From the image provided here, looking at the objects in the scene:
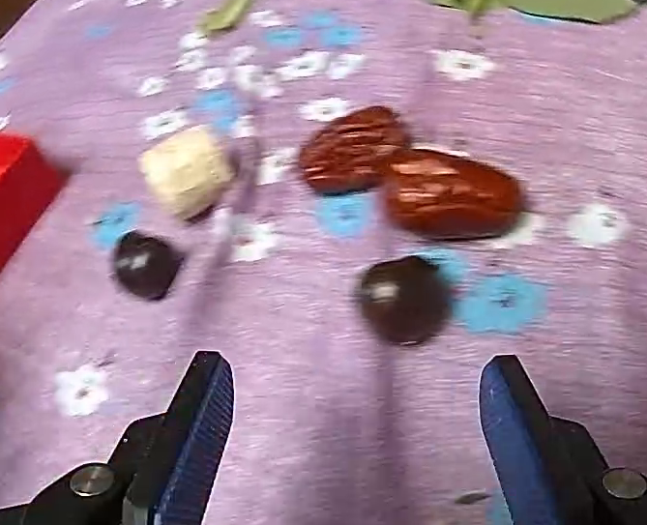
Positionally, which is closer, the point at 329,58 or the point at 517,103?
the point at 517,103

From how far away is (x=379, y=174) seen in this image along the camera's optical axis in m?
0.220

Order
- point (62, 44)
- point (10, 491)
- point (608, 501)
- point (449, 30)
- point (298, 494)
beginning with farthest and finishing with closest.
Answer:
1. point (62, 44)
2. point (449, 30)
3. point (10, 491)
4. point (298, 494)
5. point (608, 501)

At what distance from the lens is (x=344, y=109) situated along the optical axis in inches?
10.29

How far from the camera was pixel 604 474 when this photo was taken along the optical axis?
0.077 metres

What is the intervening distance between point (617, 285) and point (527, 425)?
0.099 metres

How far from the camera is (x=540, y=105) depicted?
22.4cm

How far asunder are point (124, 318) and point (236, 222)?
0.060 meters

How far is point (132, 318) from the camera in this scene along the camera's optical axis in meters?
0.225

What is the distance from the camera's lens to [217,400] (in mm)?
109

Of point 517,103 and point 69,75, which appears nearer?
point 517,103

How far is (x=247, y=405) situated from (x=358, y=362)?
3.8cm

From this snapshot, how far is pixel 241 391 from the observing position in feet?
0.621

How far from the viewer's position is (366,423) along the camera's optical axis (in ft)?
0.555

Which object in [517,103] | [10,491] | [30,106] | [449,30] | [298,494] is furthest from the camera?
[30,106]

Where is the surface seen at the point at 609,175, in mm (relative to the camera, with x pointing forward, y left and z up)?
(193, -102, 30)

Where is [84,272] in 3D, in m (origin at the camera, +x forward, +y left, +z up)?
(0.253, 0.107, -0.006)

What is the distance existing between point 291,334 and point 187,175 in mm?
79

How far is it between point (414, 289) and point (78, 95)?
30.0cm

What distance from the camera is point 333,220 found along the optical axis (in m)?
0.222

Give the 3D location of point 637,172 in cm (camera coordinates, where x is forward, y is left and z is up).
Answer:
(18.9, -11.2, 3.1)

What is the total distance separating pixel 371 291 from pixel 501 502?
7.1 cm
